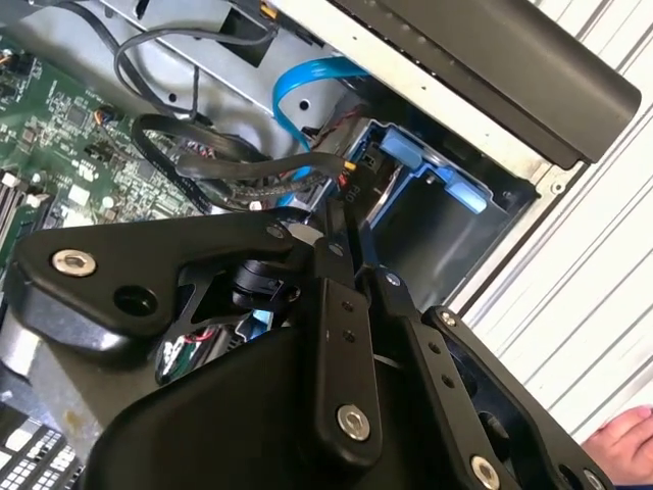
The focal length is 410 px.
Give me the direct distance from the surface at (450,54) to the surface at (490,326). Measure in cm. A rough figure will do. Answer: ~28 centimetres
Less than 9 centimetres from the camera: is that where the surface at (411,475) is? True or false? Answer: True
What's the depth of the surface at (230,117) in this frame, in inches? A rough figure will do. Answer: ~12 inches
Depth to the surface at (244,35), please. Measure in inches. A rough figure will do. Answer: ~8 inches
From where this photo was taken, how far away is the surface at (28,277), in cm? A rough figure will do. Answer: ~6 centimetres
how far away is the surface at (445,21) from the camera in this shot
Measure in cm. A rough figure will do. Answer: ~13 centimetres
